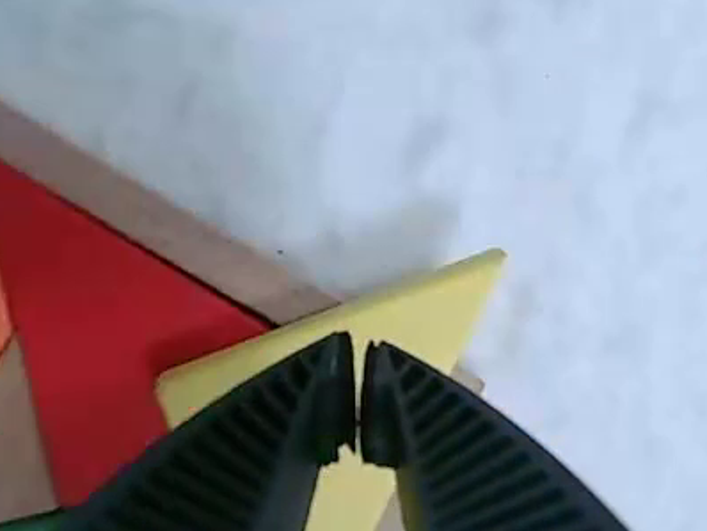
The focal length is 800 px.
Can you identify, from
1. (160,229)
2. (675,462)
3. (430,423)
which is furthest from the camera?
(675,462)

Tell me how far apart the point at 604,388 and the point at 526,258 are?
0.035 meters

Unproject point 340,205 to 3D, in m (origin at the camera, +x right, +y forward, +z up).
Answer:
(-0.003, 0.165, 0.012)

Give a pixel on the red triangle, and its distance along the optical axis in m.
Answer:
[107, 325], 0.155 m

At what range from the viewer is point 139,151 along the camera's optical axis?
6.27 inches

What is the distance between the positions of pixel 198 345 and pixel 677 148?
0.357 ft

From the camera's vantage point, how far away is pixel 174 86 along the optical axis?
0.159m

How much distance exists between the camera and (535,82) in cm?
16.5

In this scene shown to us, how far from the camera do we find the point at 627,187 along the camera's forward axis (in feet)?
0.558

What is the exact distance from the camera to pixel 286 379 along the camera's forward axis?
4.51 inches

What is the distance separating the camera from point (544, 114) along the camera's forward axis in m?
0.166

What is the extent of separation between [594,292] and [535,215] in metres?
0.022

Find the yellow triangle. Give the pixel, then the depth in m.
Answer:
(427, 317), 0.156 m

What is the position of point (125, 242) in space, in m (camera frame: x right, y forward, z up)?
(-0.043, 0.153, 0.004)

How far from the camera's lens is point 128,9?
0.509 feet

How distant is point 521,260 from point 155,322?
0.076 metres

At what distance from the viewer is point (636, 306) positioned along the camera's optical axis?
174mm

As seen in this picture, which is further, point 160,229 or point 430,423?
point 160,229

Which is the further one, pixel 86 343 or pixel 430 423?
pixel 86 343
